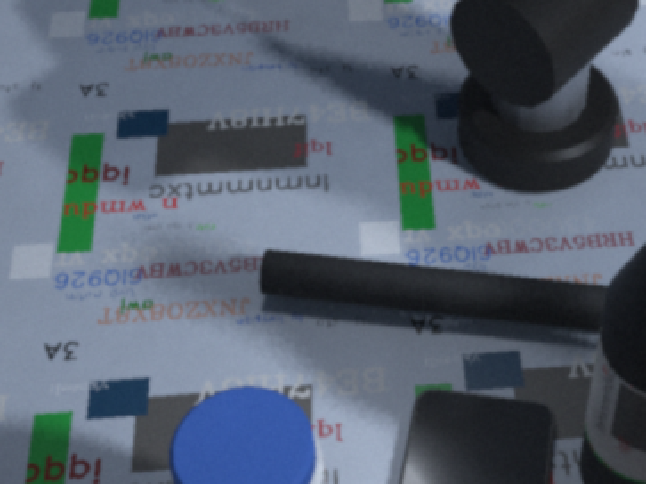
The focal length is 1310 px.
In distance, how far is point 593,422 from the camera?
594 millimetres

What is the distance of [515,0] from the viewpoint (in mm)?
662

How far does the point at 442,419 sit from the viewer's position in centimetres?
66.1

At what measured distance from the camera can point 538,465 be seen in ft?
2.100

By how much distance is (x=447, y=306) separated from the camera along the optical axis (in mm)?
694

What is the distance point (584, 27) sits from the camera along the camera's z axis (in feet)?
2.211

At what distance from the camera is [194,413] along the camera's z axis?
1.786 ft

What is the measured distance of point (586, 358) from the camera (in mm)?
685

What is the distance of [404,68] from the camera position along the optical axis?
2.719 ft
